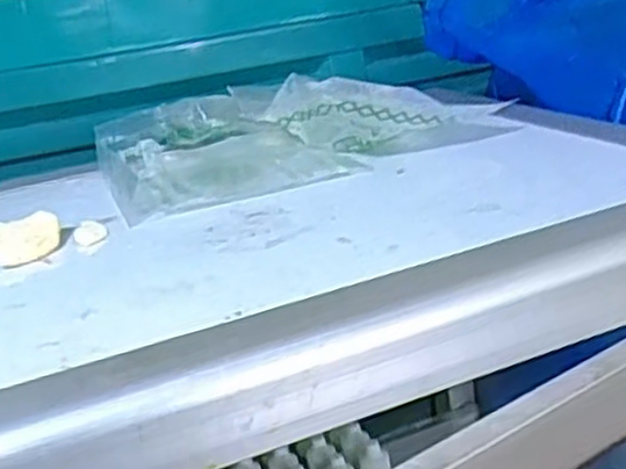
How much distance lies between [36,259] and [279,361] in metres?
0.14

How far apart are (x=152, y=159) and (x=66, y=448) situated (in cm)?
23.5

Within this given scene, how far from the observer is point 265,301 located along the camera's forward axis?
0.27 m

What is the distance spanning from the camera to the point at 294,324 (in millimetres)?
251

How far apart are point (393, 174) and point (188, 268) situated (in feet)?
0.41

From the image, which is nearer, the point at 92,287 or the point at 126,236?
the point at 92,287

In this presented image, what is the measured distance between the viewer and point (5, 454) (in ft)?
0.70

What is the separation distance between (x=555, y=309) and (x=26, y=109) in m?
0.40

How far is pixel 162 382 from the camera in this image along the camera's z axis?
0.23 metres

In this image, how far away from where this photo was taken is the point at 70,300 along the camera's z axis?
29.4cm

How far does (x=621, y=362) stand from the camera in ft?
0.87

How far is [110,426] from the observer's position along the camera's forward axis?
0.726 feet

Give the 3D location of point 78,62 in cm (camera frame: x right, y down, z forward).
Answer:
(-15.4, -11.3, 54.2)

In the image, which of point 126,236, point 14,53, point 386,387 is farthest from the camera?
point 14,53

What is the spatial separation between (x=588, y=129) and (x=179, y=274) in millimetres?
235

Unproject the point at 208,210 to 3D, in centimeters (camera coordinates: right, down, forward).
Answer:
(-4.7, -1.1, 37.1)

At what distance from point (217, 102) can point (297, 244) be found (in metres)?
0.18

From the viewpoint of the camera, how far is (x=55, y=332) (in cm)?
26.9

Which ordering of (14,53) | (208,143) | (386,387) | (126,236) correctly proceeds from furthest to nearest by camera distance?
(14,53)
(208,143)
(126,236)
(386,387)

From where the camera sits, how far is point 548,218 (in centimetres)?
30.6

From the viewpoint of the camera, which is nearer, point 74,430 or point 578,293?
point 74,430

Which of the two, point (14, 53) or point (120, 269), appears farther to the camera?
point (14, 53)

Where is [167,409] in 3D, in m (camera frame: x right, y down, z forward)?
(-0.040, 0.048, 0.226)
